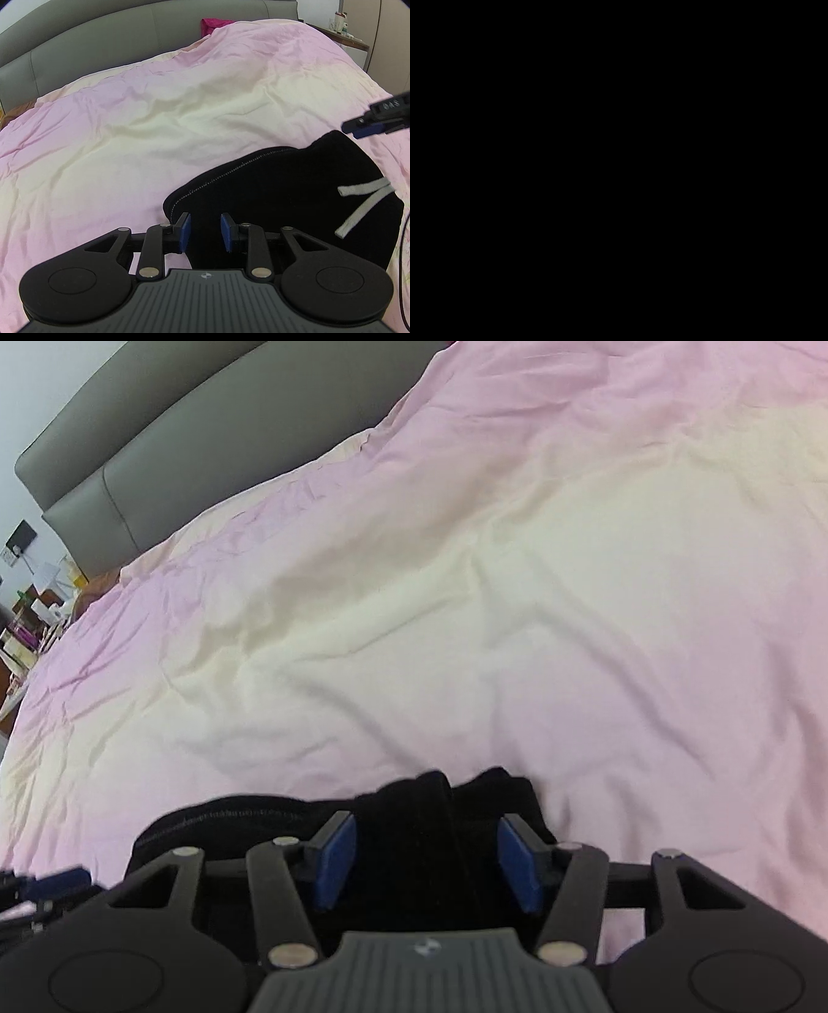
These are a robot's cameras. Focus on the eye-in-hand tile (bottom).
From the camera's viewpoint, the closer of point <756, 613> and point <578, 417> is point <756, 613>.
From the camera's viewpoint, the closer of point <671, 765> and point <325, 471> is point <671, 765>.
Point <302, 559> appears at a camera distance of 39.7cm.
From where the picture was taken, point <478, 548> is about 36.8cm away.
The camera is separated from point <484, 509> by 38.2cm.
